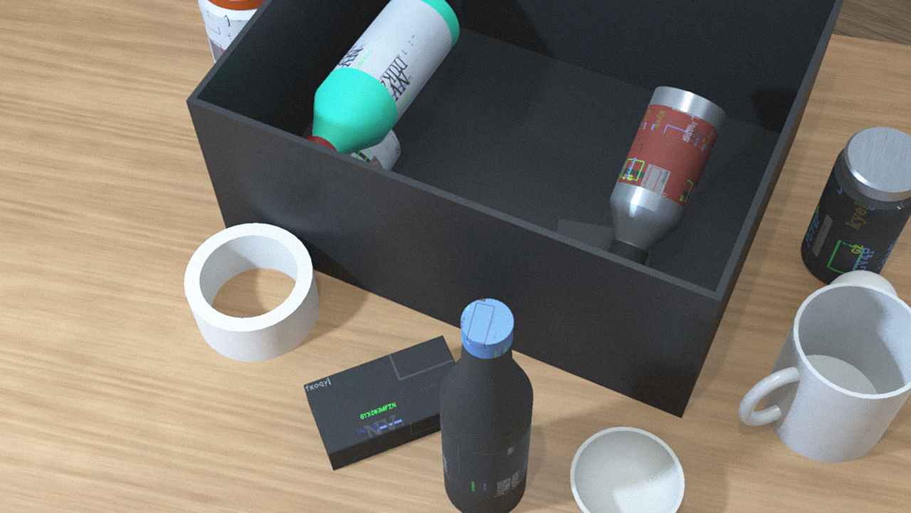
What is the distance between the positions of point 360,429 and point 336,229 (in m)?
0.15

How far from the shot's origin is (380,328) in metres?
0.93

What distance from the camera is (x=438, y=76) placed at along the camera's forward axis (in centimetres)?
107.2

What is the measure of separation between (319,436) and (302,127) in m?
0.29

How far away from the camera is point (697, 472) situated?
85.9 centimetres

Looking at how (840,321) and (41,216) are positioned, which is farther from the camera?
(41,216)

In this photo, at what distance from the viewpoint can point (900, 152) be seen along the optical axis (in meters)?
0.85

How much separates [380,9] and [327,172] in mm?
318

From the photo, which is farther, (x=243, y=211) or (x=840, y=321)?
(x=243, y=211)

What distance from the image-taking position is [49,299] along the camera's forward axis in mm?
950

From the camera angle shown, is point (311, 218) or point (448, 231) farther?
point (311, 218)

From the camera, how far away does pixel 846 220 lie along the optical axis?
2.860ft

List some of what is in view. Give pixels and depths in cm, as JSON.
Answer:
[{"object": "box", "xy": [380, 402], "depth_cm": 86.0}, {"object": "bottle", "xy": [485, 415], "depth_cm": 71.4}]

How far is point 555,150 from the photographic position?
102.2cm

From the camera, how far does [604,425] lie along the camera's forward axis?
2.891ft

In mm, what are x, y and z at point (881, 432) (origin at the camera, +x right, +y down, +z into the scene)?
(306, 126, 840)

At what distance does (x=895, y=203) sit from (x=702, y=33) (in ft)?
0.74

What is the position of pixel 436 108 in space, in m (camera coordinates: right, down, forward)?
(-0.017, -0.132, 1.051)
